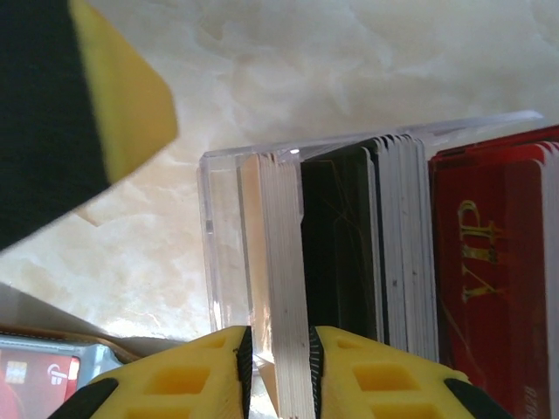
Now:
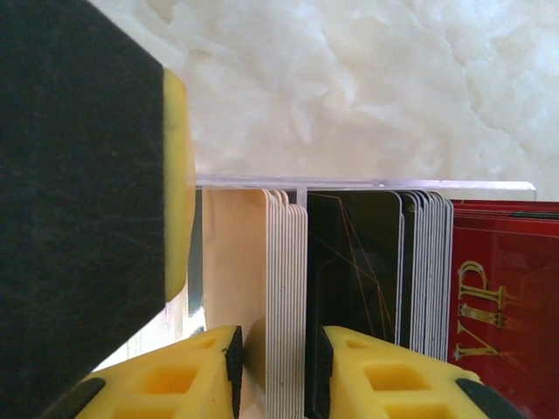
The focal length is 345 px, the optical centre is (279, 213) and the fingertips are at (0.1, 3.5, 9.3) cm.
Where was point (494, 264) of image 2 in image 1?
[485, 199]
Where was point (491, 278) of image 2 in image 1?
[483, 215]
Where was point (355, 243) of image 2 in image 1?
[348, 202]
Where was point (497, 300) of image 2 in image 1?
[489, 236]
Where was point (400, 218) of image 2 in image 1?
[369, 165]
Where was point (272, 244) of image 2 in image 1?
[266, 207]
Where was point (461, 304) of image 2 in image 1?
[463, 245]
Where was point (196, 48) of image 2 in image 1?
[241, 53]
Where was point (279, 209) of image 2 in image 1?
[269, 167]
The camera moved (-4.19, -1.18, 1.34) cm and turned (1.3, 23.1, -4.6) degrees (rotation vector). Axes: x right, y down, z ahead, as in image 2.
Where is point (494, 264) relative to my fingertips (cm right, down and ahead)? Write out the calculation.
Match in image 1: (485, 199)
Lens distortion: small
Without the rotation = (485, 199) rotated by (-1.3, -23.1, 4.6) degrees = (326, 217)
Parallax in x = 326 - 494 = -168 px
Pixels from centre = 326 - 279 = 47 px
Depth = (focal length · move right - pixels from centre · move ahead) / parallax = (345 · (-4.19) - 47 · 1.34) / (-168) = (-1445.55 - 62.98) / (-168) = -1508.53 / (-168) = 9.0 cm
Right of the camera = (x - centre x) · depth / focal length = (494 - 279) · 9.0 / 345 = 5.6 cm
Down from the camera = (y - centre y) · depth / focal length = (264 - 213) · 9.0 / 345 = 1.3 cm
Offset = (right, down, depth) - fingertips = (5.6, 1.3, 9.0) - (0.1, 3.5, 9.3) = (5.5, -2.2, -0.3) cm
Is that point where the fingertips would close? no
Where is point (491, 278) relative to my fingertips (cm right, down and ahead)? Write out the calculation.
Match in image 1: (483, 215)
Lens distortion: small
Without the rotation = (483, 215) rotated by (-1.3, -23.1, 4.6) degrees = (324, 231)
Parallax in x = 324 - 491 = -167 px
Pixels from centre = 324 - 279 = 45 px
Depth = (focal length · move right - pixels from centre · move ahead) / parallax = (345 · (-4.19) - 45 · 1.34) / (-167) = (-1445.55 - 60.3) / (-167) = -1505.85 / (-167) = 9.0 cm
Right of the camera = (x - centre x) · depth / focal length = (491 - 279) · 9.0 / 345 = 5.5 cm
Down from the camera = (y - centre y) · depth / focal length = (278 - 213) · 9.0 / 345 = 1.7 cm
Offset = (right, down, depth) - fingertips = (5.5, 1.7, 9.0) - (0.1, 3.5, 9.3) = (5.4, -1.8, -0.3) cm
Is that point where the fingertips would close? no
